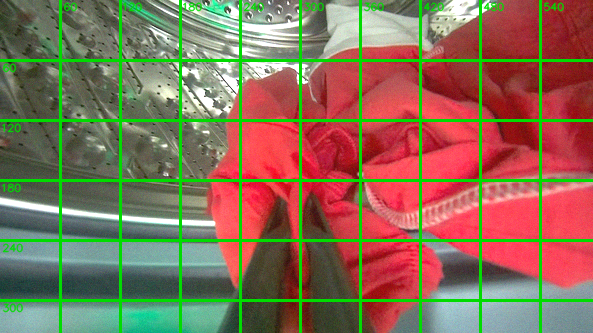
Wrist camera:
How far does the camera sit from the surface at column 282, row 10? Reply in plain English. The camera sees the surface at column 282, row 10 at a depth of 28.7 centimeters.
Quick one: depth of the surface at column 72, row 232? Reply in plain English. The distance from the camera to the surface at column 72, row 232 is 10.4 centimeters.
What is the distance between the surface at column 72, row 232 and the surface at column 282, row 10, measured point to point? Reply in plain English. The surface at column 282, row 10 lies at a distance from the surface at column 72, row 232 of about 32.0 centimeters.
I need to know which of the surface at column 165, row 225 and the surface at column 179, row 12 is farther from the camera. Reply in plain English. Looking at the surface at column 165, row 225 and the surface at column 179, row 12, the one further back is the surface at column 179, row 12.
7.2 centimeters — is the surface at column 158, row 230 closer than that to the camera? No.
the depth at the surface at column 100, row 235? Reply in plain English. Looking through the camera, the surface at column 100, row 235 is about 11.0 centimeters away.
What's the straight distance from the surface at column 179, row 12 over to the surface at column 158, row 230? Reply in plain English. The distance from the surface at column 179, row 12 to the surface at column 158, row 230 is 30.0 centimeters.
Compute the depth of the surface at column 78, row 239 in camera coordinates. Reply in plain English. From the viewpoint of this photo, the surface at column 78, row 239 is 10.5 centimeters away.
